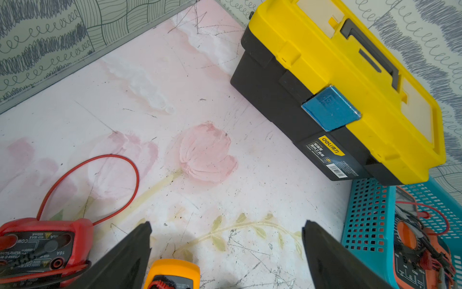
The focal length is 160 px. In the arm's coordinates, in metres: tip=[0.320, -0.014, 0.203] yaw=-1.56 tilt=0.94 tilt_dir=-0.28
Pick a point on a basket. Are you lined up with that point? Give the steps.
Basket: at (369, 223)
Going straight down, the gripper lands at: (185, 222)
Gap right in the image ≈ 0.329 m
Gap up in the image ≈ -0.007 m
Image right, in the arm's axes = (cos(yaw), sin(yaw)) = (cos(-1.56), sin(-1.56)) = (0.011, -1.000)
Image up, in the arm's axes = (-sin(yaw), cos(yaw)) = (1.000, 0.011)
Move = gap right · image right + gap up · image up = 0.329 · (0.011, -1.000) + (-0.007) · (1.000, 0.011) = (-0.003, -0.329) m
Target = tip + move = (0.320, -0.014) + (-0.003, -0.329) = (0.317, -0.343) m
Distance to move = √((-0.003)² + (-0.329)²) = 0.329 m
Lined up (within 0.02 m)? 0.329 ≥ 0.02, so no
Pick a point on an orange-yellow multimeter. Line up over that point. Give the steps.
Orange-yellow multimeter: at (172, 273)
Going straight down, the gripper lands at: (185, 222)
Gap right in the image ≈ -0.016 m
Gap up in the image ≈ -0.051 m
Image right, in the arm's axes = (cos(yaw), sin(yaw)) = (cos(-1.56), sin(-1.56)) = (0.011, -1.000)
Image up, in the arm's axes = (-sin(yaw), cos(yaw)) = (1.000, 0.011)
Move = gap right · image right + gap up · image up = -0.016 · (0.011, -1.000) + (-0.051) · (1.000, 0.011) = (-0.051, 0.015) m
Target = tip + move = (0.320, -0.014) + (-0.051, 0.015) = (0.269, 0.001) m
Distance to move = √((-0.051)² + 0.015²) = 0.053 m
Lined up before moving (within 0.02 m)? 0.053 ≥ 0.02, so no
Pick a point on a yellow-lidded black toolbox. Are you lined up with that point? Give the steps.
Yellow-lidded black toolbox: at (318, 74)
Going straight down, the gripper lands at: (185, 222)
Gap right in the image ≈ 0.146 m
Gap up in the image ≈ 0.179 m
Image right, in the arm's axes = (cos(yaw), sin(yaw)) = (cos(-1.56), sin(-1.56)) = (0.011, -1.000)
Image up, in the arm's axes = (-sin(yaw), cos(yaw)) = (1.000, 0.011)
Move = gap right · image right + gap up · image up = 0.146 · (0.011, -1.000) + 0.179 · (1.000, 0.011) = (0.181, -0.144) m
Target = tip + move = (0.320, -0.014) + (0.181, -0.144) = (0.501, -0.158) m
Distance to move = √(0.181² + (-0.144)²) = 0.231 m
Lined up (within 0.02 m)? 0.231 ≥ 0.02, so no
